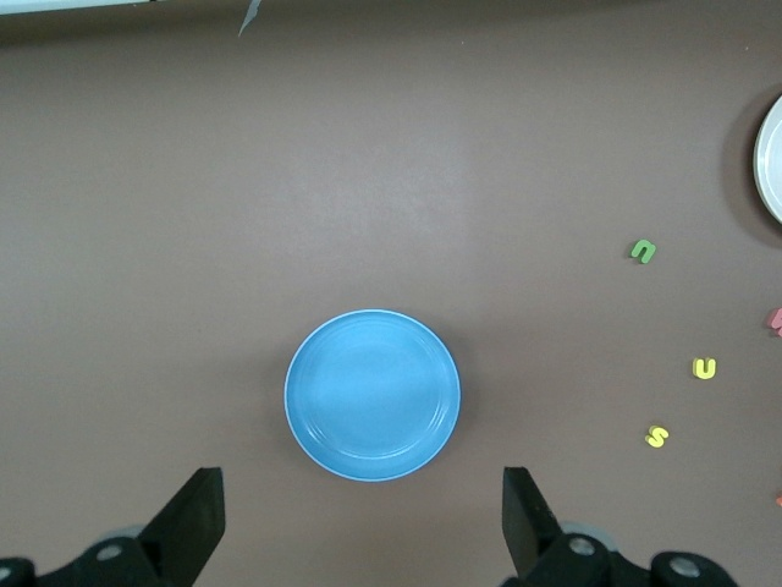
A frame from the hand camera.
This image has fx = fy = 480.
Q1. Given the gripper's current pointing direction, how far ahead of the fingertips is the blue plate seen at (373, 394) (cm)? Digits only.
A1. 38.0

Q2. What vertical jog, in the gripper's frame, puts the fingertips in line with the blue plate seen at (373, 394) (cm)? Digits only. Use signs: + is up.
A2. -8.2

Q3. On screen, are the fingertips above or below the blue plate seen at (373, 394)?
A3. below

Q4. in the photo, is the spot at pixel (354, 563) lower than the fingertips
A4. yes

